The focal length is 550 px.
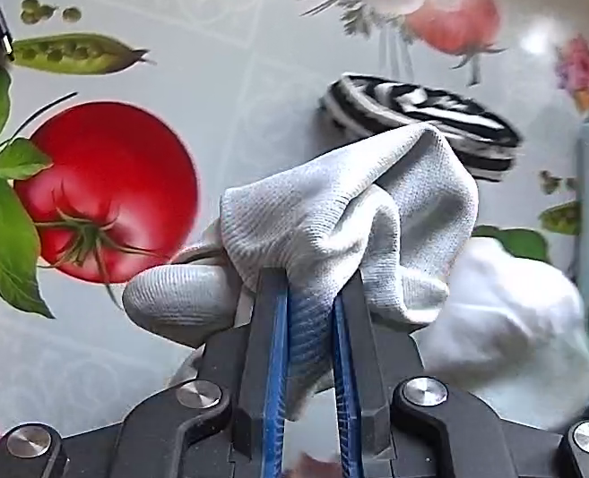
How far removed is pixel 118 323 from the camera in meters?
0.186

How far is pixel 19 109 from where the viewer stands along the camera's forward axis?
18.4cm

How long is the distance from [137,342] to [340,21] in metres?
0.160

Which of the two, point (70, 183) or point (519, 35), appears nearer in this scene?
point (70, 183)

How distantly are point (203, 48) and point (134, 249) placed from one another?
8.5 cm

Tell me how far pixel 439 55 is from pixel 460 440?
8.33 inches

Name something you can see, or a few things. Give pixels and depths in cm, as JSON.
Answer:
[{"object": "grey sock", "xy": [352, 235], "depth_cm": 11.5}]

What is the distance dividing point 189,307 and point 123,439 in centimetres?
5.0

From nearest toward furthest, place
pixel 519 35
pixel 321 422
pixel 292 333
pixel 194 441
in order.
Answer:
pixel 194 441 → pixel 292 333 → pixel 321 422 → pixel 519 35

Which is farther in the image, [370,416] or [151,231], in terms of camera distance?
[151,231]

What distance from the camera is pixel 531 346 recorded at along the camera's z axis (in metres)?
0.195

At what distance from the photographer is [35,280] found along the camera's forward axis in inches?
7.05

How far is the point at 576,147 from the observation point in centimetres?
26.3

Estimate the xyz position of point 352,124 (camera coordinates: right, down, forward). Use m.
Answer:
(0.022, -0.043, 0.205)

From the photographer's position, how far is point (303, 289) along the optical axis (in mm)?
113

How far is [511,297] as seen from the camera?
19.6cm

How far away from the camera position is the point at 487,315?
195 millimetres

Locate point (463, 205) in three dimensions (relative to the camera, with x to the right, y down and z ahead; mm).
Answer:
(44, -8, 139)
